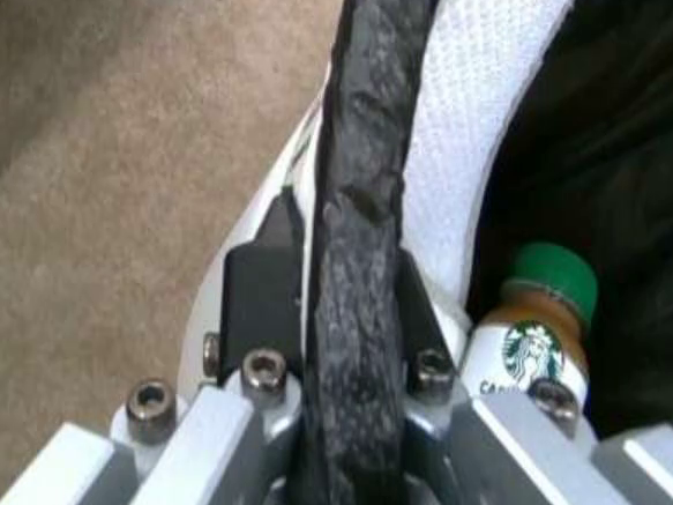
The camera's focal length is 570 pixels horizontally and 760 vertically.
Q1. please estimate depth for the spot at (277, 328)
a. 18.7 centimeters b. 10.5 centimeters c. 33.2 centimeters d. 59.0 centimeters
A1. b. 10.5 centimeters

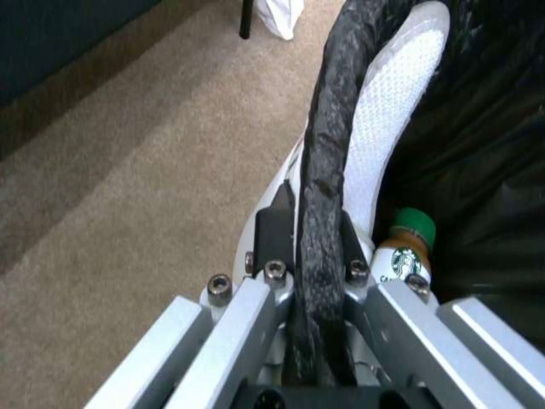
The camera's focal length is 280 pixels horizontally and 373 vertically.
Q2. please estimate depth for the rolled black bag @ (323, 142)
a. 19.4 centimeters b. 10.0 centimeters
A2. b. 10.0 centimeters

